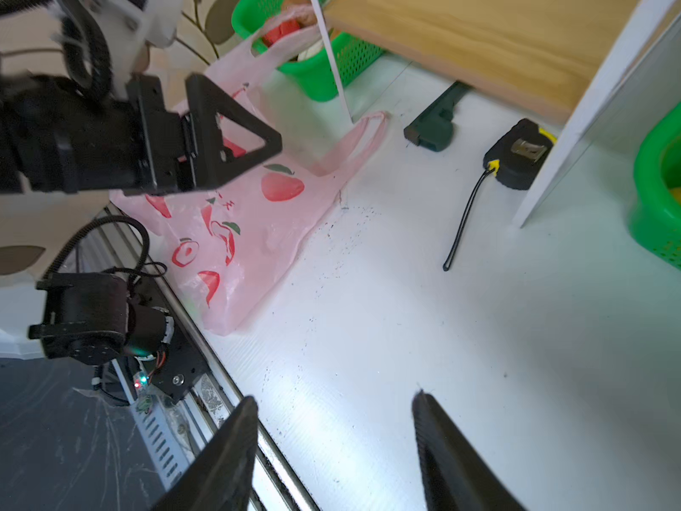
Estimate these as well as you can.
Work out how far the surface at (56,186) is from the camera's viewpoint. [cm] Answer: 16.6 centimeters
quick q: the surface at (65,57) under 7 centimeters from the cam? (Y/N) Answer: N
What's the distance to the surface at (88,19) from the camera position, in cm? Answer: 16.0 centimeters
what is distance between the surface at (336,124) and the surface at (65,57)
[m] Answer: 0.353 meters
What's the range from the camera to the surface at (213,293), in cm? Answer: 37.9 centimeters
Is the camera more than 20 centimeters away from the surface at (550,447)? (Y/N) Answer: Y
